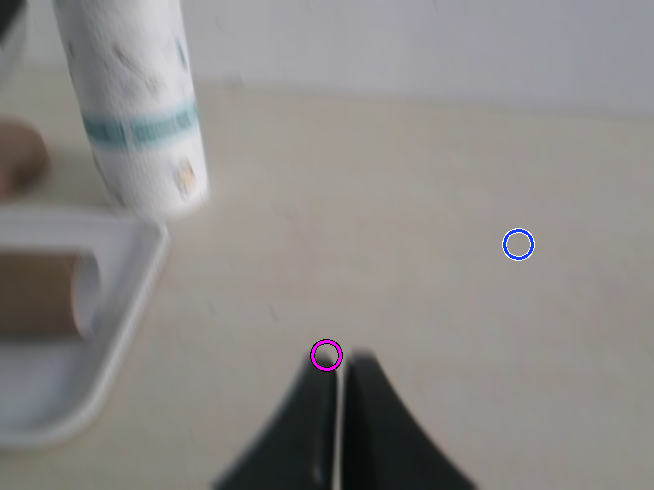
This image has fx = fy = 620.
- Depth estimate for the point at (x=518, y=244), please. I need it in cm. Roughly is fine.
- Somewhere near 45 cm.
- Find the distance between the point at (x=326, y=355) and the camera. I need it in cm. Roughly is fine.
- That's 36 cm.
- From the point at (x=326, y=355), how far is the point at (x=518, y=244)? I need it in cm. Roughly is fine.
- Around 18 cm, point to point.
